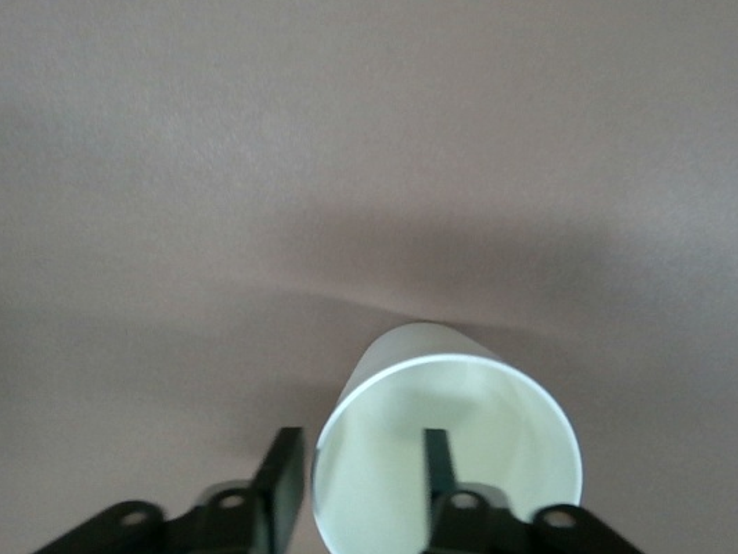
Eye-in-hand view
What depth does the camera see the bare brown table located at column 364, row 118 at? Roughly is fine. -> 22 centimeters
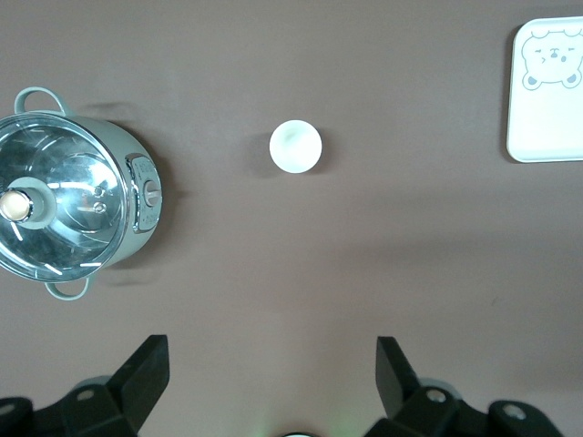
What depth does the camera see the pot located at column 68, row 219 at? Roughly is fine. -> 56 centimeters
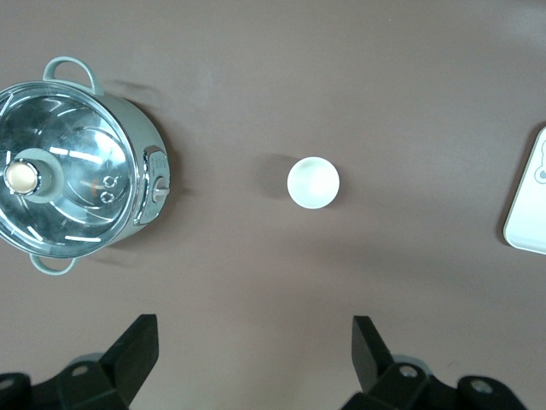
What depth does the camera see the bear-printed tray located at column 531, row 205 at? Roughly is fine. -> 56 centimeters
